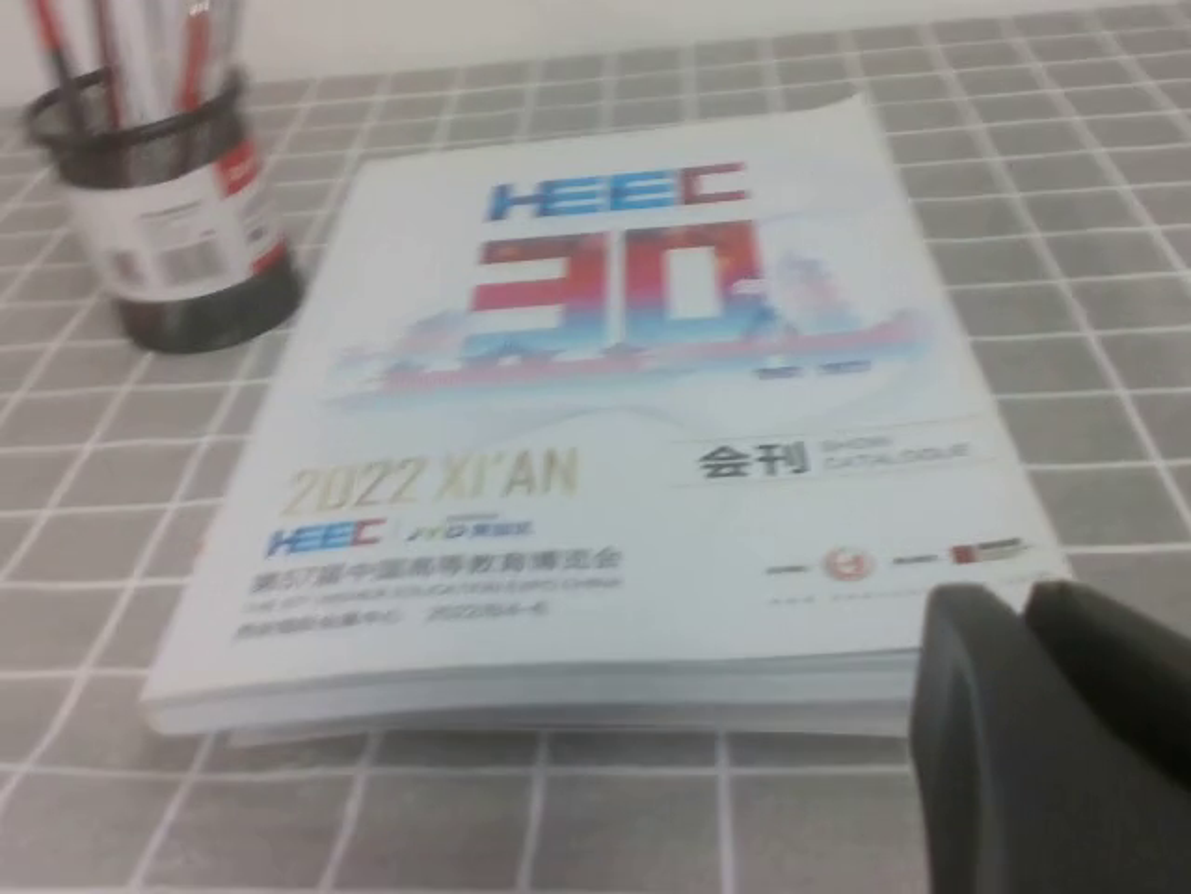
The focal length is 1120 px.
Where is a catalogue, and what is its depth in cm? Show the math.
Position in the image: (598, 412)
Endpoints: (256, 420), (998, 416)
Span in pixels = √((998 - 256)² + (420 - 416)²) = 742 px
True span ≈ 21.3 cm
Depth = focal length × true span / span in pixels = 1120 × 21.3 / 742 = 32.2 cm
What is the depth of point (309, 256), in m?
0.565
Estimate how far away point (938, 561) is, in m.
0.259
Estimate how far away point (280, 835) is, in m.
0.289
